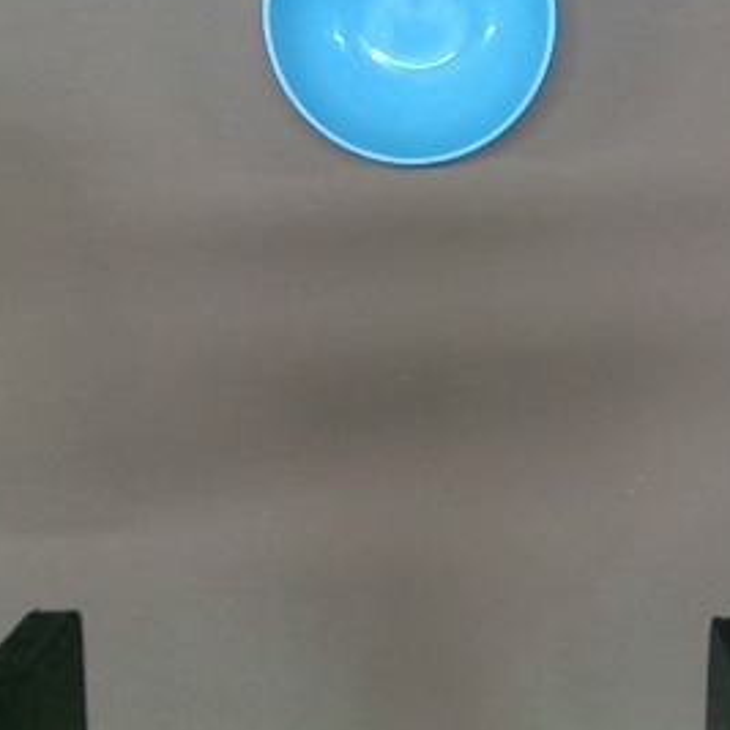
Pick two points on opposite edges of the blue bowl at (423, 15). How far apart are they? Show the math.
True span ≈ 13.6 cm
Edge pixels: (263, 15), (553, 15)
Span in pixels = 553 - 263 = 290 px
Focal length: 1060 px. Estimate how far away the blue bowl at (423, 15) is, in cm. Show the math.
Depth = focal length × true span / span in pixels = 1060 × 13.6 / 290 = 49.7 cm
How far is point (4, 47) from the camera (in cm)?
54.3
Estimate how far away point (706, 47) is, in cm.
54.4
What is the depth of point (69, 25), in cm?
54.0
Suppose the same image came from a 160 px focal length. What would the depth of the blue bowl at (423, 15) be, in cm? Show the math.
Depth = focal length × true span / span in pixels = 160 × 13.6 / 290 = 7.5 cm
